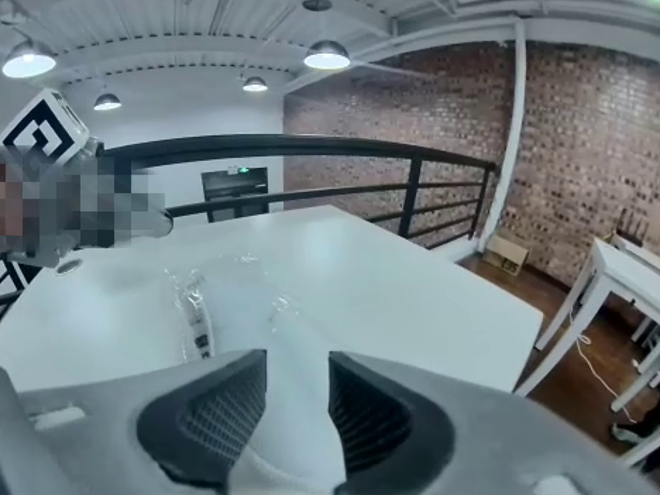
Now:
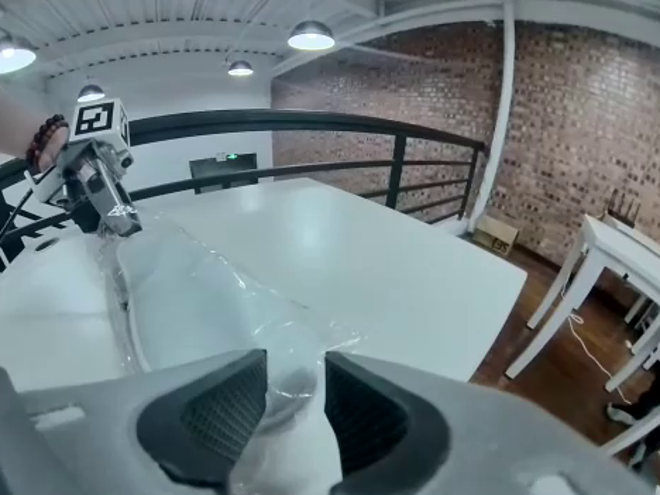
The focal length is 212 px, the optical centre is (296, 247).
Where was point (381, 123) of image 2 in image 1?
[394, 147]
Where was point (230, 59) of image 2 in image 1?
[245, 75]
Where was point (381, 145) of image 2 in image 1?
[392, 163]
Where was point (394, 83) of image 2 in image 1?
[406, 103]
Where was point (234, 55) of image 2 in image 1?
[249, 71]
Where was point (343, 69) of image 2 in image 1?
[356, 88]
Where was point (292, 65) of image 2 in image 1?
[305, 82]
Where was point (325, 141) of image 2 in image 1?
[336, 158]
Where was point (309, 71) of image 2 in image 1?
[322, 88]
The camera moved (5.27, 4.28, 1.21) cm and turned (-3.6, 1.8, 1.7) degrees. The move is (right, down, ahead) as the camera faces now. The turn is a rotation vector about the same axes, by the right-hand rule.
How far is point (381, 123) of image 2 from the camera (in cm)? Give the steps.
Same point in image 1: (394, 147)
Lens distortion: too large to triangulate
Depth ≈ 95.5 cm
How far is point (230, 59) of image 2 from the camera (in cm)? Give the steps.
Same point in image 1: (245, 75)
Lens distortion: too large to triangulate
Depth ≈ 405.6 cm
